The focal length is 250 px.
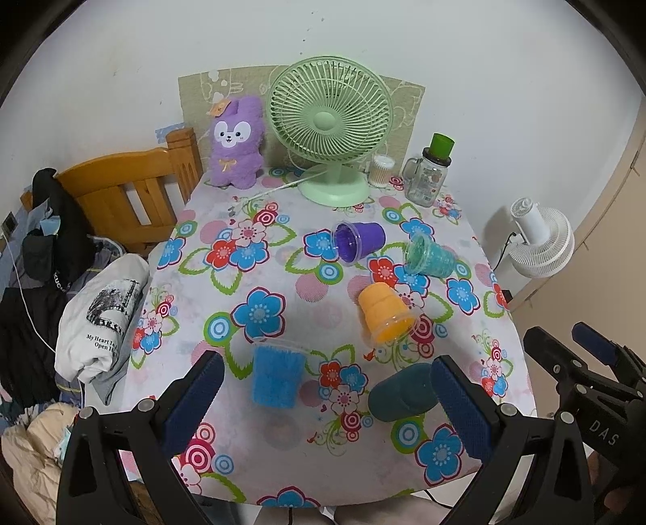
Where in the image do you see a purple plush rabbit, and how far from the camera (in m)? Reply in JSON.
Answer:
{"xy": [236, 141], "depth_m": 0.468}

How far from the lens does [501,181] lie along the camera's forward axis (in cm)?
65.8

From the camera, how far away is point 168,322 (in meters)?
0.346

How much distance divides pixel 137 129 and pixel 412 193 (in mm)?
779

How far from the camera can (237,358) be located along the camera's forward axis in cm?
33.1

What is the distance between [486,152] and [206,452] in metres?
0.973

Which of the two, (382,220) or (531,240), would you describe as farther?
(531,240)

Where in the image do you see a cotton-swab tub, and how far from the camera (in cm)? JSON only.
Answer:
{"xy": [382, 170], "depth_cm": 56.6}

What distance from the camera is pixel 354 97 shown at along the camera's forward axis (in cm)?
30.1

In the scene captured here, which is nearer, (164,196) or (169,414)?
(169,414)

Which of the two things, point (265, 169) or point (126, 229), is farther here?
point (126, 229)

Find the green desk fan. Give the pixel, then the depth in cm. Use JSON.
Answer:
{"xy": [331, 129], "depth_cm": 35.2}

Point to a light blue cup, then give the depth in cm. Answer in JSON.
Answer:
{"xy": [276, 376], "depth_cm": 26.9}

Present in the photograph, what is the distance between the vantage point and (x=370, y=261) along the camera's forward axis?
1.511 ft

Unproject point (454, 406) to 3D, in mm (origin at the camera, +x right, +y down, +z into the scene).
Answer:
(52, 50, 80)

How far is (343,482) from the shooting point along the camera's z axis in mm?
244

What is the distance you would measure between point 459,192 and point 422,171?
0.981ft

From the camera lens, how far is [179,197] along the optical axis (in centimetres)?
65.2

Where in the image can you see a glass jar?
(428, 177)

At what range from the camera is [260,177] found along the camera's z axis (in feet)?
1.940

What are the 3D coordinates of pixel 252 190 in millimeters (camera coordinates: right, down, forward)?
(-176, -221, 557)

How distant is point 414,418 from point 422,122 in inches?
26.41

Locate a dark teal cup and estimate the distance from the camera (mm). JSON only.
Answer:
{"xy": [399, 396], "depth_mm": 222}
